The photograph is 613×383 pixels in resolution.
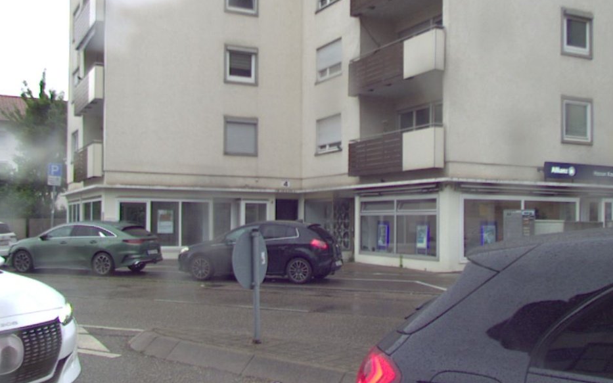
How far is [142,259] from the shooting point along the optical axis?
17.2 m

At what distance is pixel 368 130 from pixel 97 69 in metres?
9.94

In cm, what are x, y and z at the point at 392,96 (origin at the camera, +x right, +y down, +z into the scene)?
(301, -323, 2330)

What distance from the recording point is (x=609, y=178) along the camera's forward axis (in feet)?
70.9

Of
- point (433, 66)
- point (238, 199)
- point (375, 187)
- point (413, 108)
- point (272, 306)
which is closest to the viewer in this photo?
point (272, 306)

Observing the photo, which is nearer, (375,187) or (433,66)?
(433,66)

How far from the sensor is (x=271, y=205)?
26316 mm

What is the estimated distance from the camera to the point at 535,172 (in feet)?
67.7

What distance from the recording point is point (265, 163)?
86.4 feet

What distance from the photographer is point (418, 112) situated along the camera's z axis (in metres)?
23.7

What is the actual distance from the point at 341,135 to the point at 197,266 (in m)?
9.77

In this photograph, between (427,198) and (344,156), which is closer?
(427,198)

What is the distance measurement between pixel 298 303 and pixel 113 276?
7.26 metres

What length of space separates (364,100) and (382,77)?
2037mm

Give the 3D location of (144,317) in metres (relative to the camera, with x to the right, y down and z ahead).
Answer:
(-2.39, 1.81, 9.51)

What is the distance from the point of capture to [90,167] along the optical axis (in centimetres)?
2361

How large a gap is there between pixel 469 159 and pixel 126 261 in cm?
1015

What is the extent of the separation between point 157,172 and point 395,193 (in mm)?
8890

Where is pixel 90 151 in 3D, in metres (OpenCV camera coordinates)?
(-7.89, -1.43, 23.69)

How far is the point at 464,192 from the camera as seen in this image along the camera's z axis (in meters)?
19.2

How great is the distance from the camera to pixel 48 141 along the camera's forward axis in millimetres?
35992

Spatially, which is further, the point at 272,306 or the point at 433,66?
the point at 433,66

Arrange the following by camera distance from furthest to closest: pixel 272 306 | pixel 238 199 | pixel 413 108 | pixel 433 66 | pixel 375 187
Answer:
1. pixel 238 199
2. pixel 413 108
3. pixel 375 187
4. pixel 433 66
5. pixel 272 306
